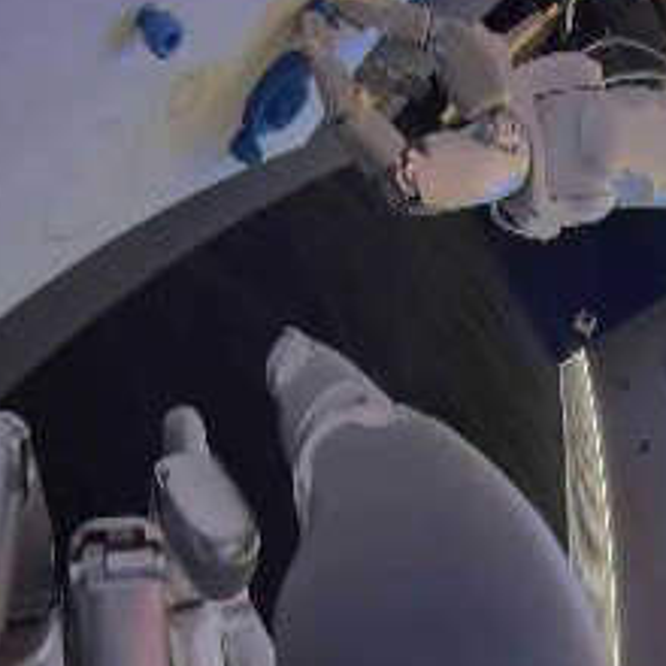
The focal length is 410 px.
How much distance separates the camera from the board at column 71, row 98? A rough figure will do. Tell me briefly. It's about 139 millimeters away.
Length of the straight line joining the board at column 71, row 98 and pixel column 237, row 137? A rough figure will do. Tell me briefly. approx 170 millimeters
Next: pixel column 237, row 137 or pixel column 37, row 198, which is closer to the camera? Tell me briefly. It looks like pixel column 37, row 198 is nearer.
